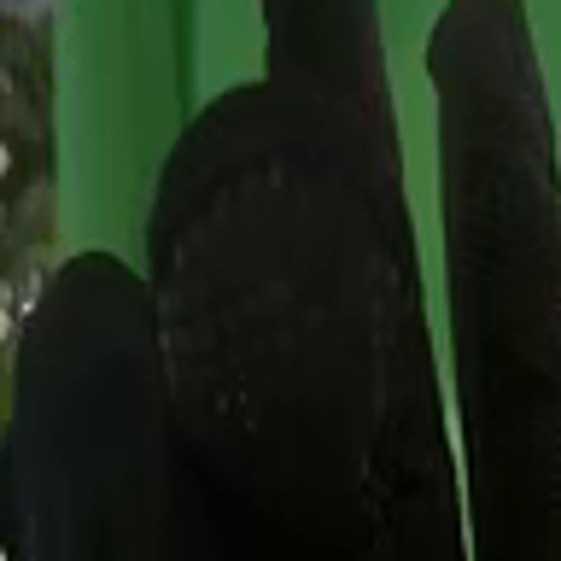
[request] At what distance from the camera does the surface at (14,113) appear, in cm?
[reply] It's about 285.0 cm away.
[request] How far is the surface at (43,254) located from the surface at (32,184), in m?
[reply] Approximately 0.197 m.
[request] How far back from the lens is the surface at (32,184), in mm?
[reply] Approximately 2746 mm.
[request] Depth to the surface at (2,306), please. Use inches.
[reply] Its depth is about 111.7 in.
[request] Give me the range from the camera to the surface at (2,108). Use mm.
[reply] It's 2793 mm away.
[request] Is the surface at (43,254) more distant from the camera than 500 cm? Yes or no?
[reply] No
